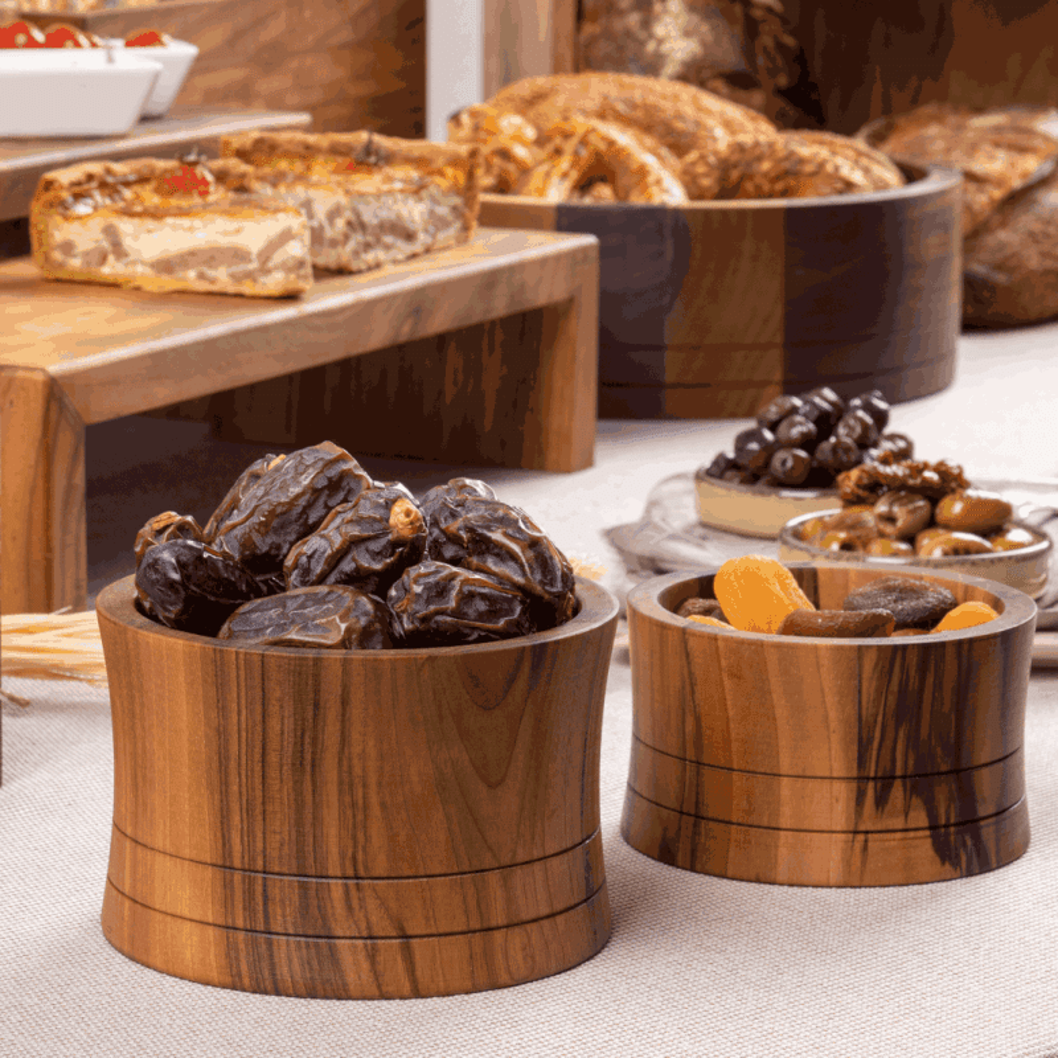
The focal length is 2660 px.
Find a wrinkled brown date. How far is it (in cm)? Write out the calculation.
Position in the image: (315, 620)
Endpoints: (225, 622), (394, 620)
Apparent size = √((394 - 225)² + (622 - 620)²) = 169 px
True size ≈ 4.0 cm
Depth = focal length · true size / apparent size = 2660 · 4.0 / 169 = 63.0 cm
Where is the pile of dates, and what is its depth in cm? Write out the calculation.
Position in the image: (353, 561)
Endpoints: (139, 553), (571, 569)
Apparent size = √((571 - 139)² + (569 - 553)²) = 432 px
True size ≈ 10.6 cm
Depth = focal length · true size / apparent size = 2660 · 10.6 / 432 = 65.3 cm
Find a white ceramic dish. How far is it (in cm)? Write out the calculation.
Position in the image: (988, 564)
Endpoints: (779, 545), (1049, 569)
Apparent size = √((1049 - 779)² + (569 - 545)²) = 271 px
True size ≈ 8.7 cm
Depth = focal length · true size / apparent size = 2660 · 8.7 / 271 = 85.4 cm
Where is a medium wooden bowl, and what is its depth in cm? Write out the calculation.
Position in the image: (359, 807)
Endpoints: (117, 807), (597, 811)
Apparent size = √((597 - 117)² + (811 - 807)²) = 480 px
True size ≈ 11.5 cm
Depth = focal length · true size / apparent size = 2660 · 11.5 / 480 = 63.7 cm
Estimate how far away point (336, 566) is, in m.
0.65
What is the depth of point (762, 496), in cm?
97.2
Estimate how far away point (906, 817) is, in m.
0.70
